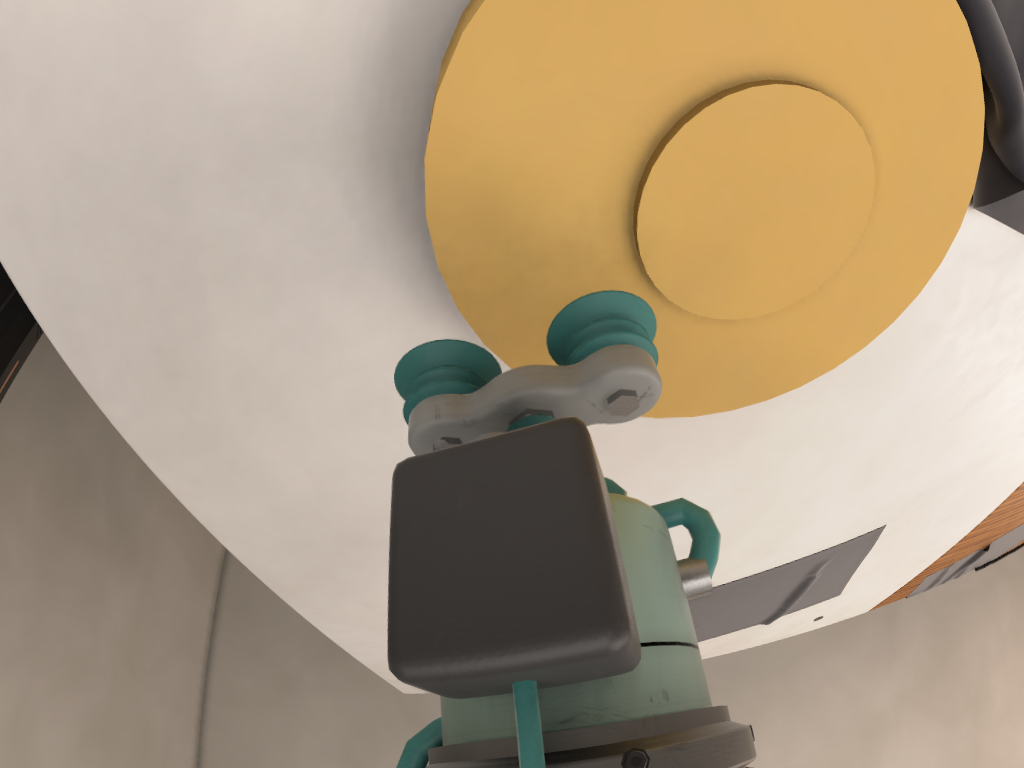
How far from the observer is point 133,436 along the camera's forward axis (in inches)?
12.18

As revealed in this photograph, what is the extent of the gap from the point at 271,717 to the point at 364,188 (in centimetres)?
172.5

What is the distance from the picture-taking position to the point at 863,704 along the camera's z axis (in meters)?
1.21

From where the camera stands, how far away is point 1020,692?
3.460 feet

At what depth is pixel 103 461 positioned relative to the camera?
1106mm

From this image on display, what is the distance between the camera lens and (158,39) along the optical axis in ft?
0.46

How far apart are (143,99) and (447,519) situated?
215 mm

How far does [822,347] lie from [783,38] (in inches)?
6.09

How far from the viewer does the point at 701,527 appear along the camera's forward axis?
0.10 metres

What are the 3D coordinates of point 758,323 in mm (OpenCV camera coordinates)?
(109, -27, 213)

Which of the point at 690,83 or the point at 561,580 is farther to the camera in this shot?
the point at 690,83

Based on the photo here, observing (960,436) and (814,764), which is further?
(814,764)

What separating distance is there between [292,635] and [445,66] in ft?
5.89

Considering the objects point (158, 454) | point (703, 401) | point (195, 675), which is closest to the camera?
point (703, 401)

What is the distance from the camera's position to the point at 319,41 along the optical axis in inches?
6.16

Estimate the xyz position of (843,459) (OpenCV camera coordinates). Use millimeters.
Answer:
(308, 70, 418)

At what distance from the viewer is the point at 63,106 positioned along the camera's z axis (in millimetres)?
146

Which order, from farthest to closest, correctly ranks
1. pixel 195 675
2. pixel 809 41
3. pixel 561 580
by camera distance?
1. pixel 195 675
2. pixel 809 41
3. pixel 561 580

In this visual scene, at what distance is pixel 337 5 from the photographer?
0.15 meters

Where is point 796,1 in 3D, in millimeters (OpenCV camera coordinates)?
(87, -116, 113)

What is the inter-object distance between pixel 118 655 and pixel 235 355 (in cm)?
137.2

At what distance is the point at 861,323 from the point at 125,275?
0.37 metres
